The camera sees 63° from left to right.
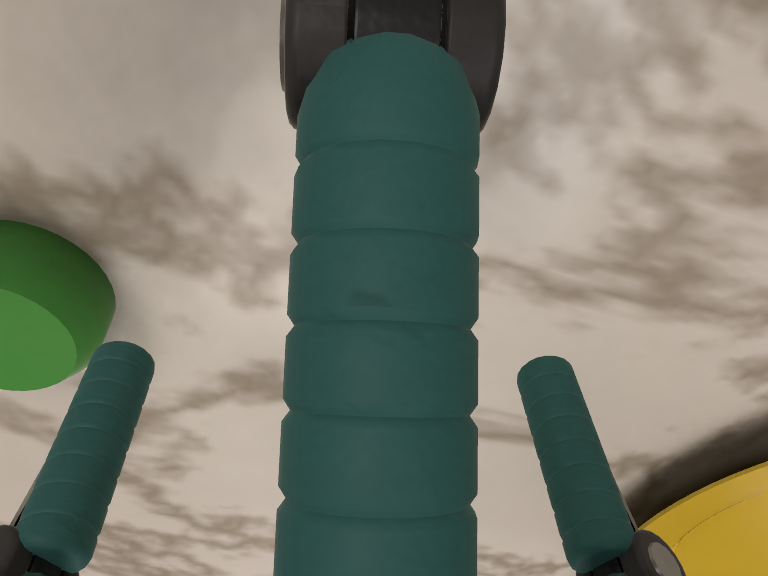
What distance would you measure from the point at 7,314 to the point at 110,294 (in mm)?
29

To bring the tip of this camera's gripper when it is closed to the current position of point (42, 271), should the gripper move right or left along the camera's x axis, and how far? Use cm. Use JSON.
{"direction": "left", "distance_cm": 8.4}

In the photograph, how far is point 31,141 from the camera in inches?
6.22

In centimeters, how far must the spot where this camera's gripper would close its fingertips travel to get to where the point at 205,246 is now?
6.8

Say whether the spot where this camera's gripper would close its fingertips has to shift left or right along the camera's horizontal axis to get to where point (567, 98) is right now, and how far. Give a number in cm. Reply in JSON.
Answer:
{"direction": "right", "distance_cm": 5.4}

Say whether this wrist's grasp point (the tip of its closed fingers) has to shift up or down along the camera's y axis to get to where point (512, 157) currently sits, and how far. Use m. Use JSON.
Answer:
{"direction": "up", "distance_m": 0.031}

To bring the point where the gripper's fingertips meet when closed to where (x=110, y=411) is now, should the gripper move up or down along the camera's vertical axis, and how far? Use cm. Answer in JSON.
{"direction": "down", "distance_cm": 2.9}

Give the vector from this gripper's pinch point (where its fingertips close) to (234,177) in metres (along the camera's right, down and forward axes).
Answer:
(-0.033, -0.026, 0.037)

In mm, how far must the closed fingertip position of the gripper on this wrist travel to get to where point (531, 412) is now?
54

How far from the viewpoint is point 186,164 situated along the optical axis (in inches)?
6.46

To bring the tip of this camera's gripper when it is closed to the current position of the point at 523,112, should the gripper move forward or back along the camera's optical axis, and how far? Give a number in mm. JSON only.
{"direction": "forward", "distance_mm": 28}

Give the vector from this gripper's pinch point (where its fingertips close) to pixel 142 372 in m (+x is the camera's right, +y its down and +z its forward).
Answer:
(-0.046, 0.022, 0.007)

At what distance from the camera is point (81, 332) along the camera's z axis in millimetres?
176

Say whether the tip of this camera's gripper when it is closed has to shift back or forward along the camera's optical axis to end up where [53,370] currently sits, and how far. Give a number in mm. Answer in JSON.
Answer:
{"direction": "forward", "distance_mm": 51}

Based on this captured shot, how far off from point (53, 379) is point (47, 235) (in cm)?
4.3

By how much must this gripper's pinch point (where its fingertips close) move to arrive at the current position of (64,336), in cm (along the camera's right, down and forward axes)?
(-8.1, 1.7, 4.2)

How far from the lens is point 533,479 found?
0.272m

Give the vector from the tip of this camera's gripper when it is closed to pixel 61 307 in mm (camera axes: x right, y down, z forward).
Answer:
(-80, 9, 39)

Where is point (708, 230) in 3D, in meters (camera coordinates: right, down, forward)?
(0.097, -0.017, 0.186)

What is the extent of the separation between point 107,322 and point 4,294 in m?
0.032
